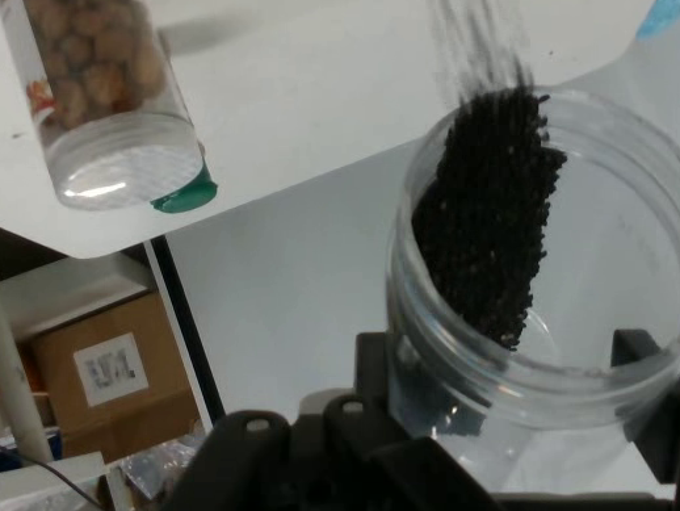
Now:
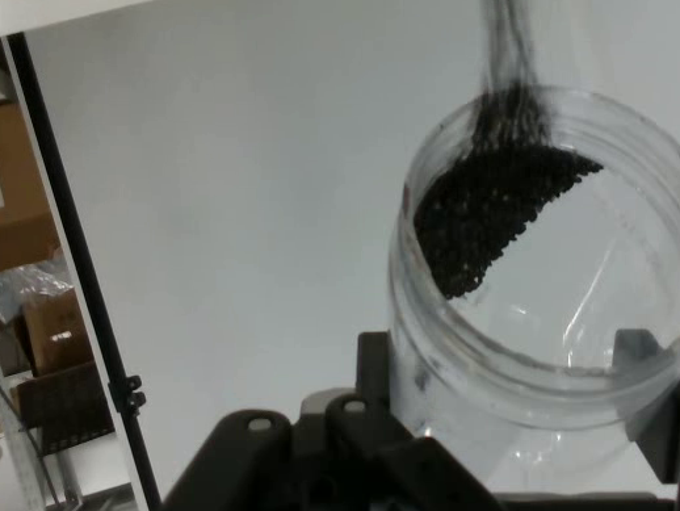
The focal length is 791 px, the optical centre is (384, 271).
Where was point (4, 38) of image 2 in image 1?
[147, 242]
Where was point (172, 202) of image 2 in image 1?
[298, 369]
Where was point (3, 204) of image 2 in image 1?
[147, 385]
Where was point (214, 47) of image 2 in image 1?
[327, 224]
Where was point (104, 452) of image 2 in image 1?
out of view
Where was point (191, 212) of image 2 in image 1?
[316, 376]
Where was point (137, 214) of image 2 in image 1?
[267, 383]
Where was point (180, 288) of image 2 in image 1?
hidden
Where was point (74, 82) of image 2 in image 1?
[207, 269]
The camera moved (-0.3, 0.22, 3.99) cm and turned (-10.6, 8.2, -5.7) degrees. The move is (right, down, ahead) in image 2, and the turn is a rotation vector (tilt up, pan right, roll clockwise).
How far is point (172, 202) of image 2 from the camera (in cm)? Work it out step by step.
Same point in image 1: (298, 369)
Lens distortion: small
Without the rotation = (298, 369) rotated by (10.6, -8.2, 5.7) degrees = (179, 208)
Disparity in x = 179 - 172 = 7 px, too small to triangulate
Estimated depth ~ 99.0 cm
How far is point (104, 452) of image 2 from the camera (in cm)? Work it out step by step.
Same point in image 1: out of view, so can't triangulate
Estimated depth ~ 316.6 cm
